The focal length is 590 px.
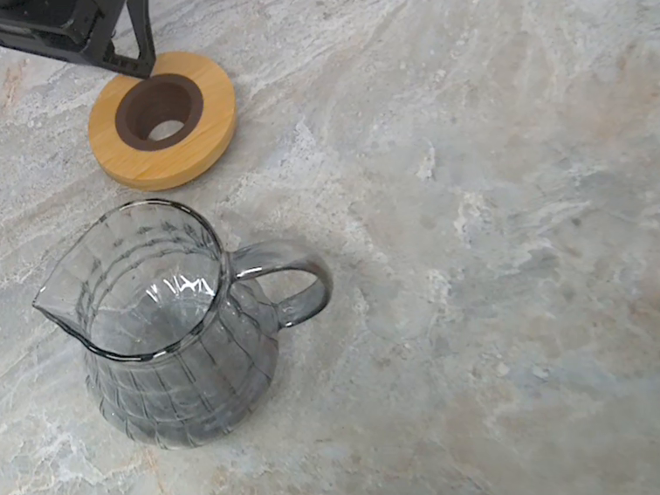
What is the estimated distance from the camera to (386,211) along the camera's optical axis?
0.377 meters

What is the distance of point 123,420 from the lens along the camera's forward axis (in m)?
0.294

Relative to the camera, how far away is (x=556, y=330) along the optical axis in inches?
13.51

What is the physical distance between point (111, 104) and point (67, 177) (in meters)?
0.058

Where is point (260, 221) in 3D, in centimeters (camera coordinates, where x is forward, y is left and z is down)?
(37.5, 4.6, -1.5)

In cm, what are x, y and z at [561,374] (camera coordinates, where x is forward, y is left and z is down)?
(33.2, -10.6, 6.0)

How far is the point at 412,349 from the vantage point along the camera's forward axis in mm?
337

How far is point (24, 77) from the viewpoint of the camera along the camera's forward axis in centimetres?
44.1

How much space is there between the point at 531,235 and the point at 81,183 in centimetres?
27.8

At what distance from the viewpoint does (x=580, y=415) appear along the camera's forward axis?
0.323 metres

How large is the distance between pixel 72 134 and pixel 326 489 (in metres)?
0.293

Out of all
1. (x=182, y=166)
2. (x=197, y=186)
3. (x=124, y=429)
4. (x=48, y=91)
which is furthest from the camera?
(x=48, y=91)

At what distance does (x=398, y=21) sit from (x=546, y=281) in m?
0.198

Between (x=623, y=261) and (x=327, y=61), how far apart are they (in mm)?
208

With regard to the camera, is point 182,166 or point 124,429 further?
point 182,166

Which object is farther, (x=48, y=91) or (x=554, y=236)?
(x=48, y=91)

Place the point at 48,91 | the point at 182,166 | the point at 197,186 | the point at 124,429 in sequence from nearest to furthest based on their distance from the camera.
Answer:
the point at 124,429
the point at 182,166
the point at 197,186
the point at 48,91

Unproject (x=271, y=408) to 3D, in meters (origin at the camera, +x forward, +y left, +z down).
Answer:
(0.319, 0.032, 0.082)

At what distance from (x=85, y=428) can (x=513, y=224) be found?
0.262 metres

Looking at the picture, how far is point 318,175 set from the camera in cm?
39.0

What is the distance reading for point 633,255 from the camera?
36.4cm

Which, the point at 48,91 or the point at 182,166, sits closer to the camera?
the point at 182,166

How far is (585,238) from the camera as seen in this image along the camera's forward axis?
36.8 cm
